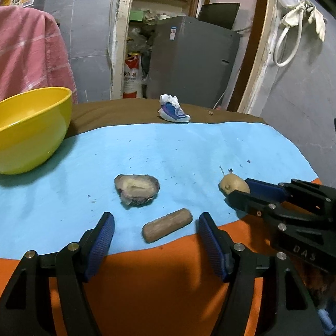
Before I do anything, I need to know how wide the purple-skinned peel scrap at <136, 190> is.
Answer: Around 3.6 centimetres, I'd say.
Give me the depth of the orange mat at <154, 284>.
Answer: The camera is 8.4 centimetres from the orange mat at <154, 284>.
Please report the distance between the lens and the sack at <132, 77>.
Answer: 126.2 centimetres.
